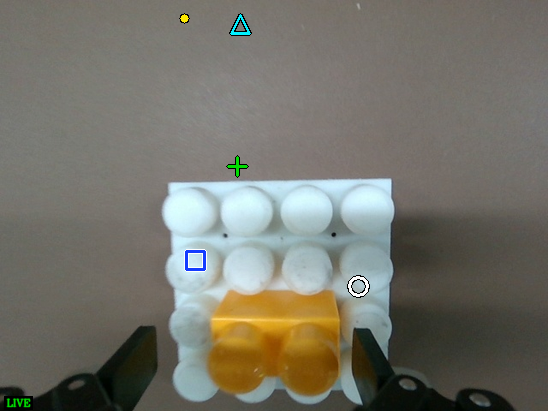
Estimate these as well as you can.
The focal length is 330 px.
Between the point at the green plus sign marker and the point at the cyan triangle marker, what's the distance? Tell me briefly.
The distance is about 8.0 centimeters.
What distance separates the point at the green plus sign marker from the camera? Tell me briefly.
19.7 centimeters from the camera.
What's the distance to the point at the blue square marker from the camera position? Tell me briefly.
Estimated at 18.5 centimeters.
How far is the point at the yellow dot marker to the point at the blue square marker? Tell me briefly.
Estimated: 13.8 centimeters.
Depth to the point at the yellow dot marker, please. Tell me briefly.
18.9 centimeters, roughly.
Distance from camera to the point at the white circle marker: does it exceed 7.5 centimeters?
yes
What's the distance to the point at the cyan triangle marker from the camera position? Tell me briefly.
Its depth is about 18.7 centimeters.
